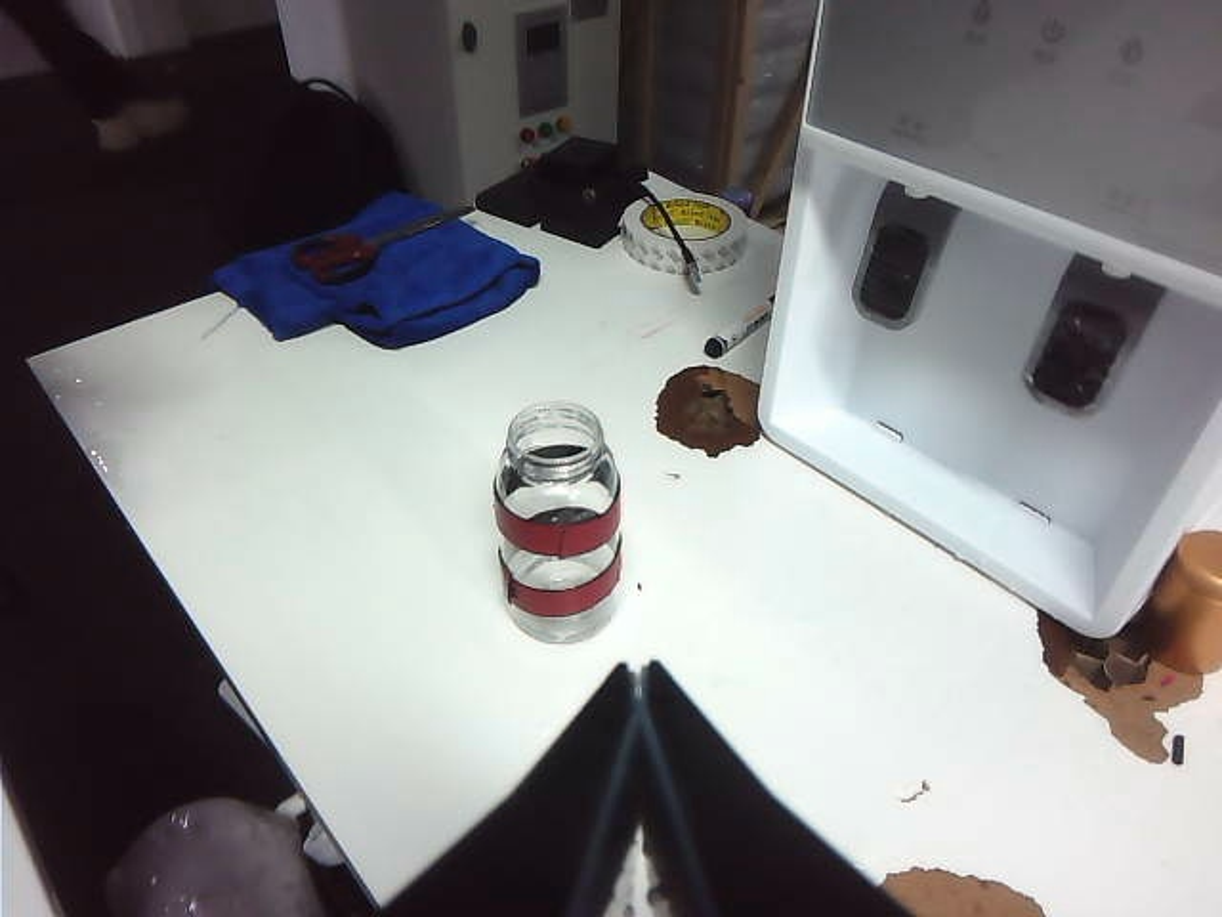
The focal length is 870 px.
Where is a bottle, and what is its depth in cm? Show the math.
Position in the image: (558, 478)
Endpoints: (497, 522), (617, 522)
Size in the image = 617 − 497 = 120 px
True size ≈ 5.8 cm
Distance = focal length × true size / size in the image = 870 × 5.8 / 120 = 42.0 cm
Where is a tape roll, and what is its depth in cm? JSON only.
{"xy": [711, 224], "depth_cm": 81.4}
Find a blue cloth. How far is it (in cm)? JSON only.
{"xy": [434, 281], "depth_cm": 69.8}
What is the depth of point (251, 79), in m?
3.167
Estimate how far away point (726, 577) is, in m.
0.506
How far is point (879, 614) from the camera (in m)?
0.488
